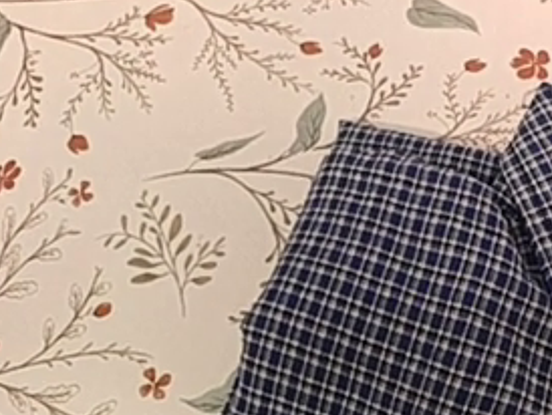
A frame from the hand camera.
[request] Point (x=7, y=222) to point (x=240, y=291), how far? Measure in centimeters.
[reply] about 11.7 cm
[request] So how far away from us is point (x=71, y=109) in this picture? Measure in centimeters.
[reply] about 31.0 cm
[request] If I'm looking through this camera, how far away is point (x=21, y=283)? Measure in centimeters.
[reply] about 27.6 cm
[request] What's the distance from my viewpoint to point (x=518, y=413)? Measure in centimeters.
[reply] about 17.7 cm
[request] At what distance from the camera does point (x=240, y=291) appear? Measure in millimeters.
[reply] about 251 mm
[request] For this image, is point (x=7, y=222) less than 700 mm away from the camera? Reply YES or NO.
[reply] YES
